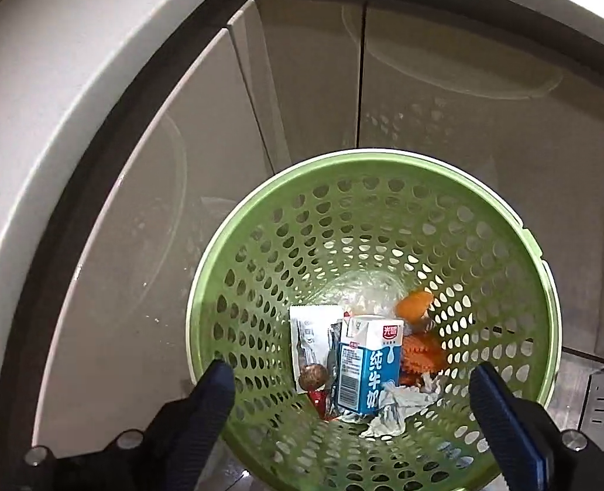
Input: For this photo, is the blue milk carton at column 367, row 366 or pixel column 72, row 188 closer to the camera?
Output: Pixel column 72, row 188
Input: How far off is the blue milk carton at column 367, row 366 from the green basket at column 241, row 260?
Output: 0.188 m
Input: Can you estimate how far pixel column 438, row 133 is from pixel column 352, row 254?
Output: 0.178 m
Input: Can you measure pixel column 240, row 294 to pixel column 72, row 188?
Output: 0.185 m
Input: What's the distance to pixel column 240, row 294 from the camera position?
Output: 0.302 m
Input: Along the viewing direction, how far away is the green basket at column 241, row 260?
Output: 0.287 m
Input: What is the Euclidean distance between pixel column 451, row 59 and pixel column 443, row 191?
Output: 0.107 m
